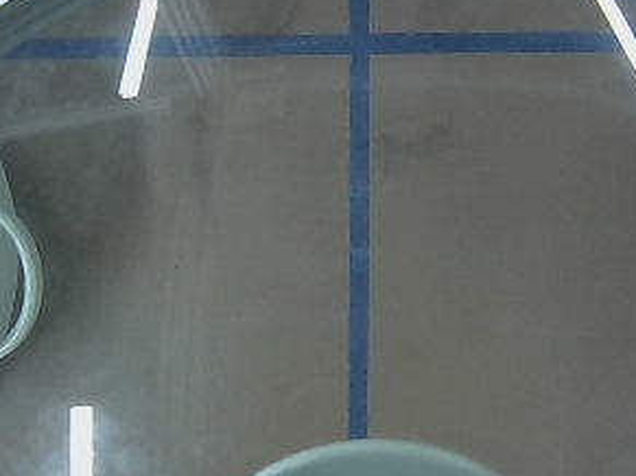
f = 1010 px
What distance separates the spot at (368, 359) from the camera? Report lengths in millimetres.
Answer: 515 mm.
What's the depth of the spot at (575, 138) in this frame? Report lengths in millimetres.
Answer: Maybe 497 mm.
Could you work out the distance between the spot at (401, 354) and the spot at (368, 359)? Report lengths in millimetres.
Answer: Best guess: 17 mm.
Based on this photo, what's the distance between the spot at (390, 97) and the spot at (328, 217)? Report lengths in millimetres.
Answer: roughly 66 mm
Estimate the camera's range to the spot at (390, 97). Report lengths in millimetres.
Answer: Approximately 487 mm.
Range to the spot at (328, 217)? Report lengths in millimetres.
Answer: The camera is 500 mm from the spot at (328, 217).
